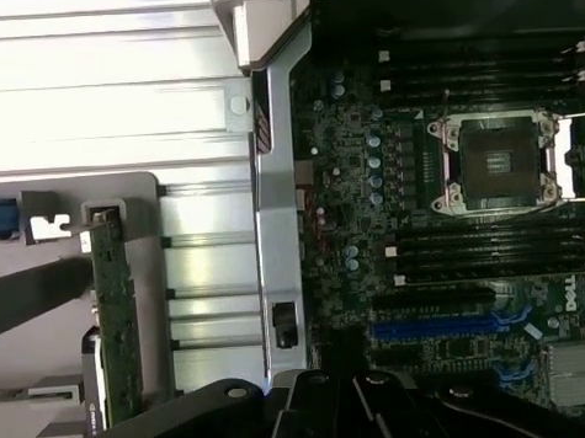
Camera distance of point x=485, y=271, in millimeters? Approx. 352 mm.
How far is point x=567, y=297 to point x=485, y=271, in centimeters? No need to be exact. Approx. 7 cm.
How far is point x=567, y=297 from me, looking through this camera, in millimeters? Approx. 355 mm.
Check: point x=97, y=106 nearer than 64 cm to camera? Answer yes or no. Yes.
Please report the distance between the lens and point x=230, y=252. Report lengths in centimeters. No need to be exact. Approx. 38 cm.
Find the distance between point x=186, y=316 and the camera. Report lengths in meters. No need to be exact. Approx. 0.38 m.
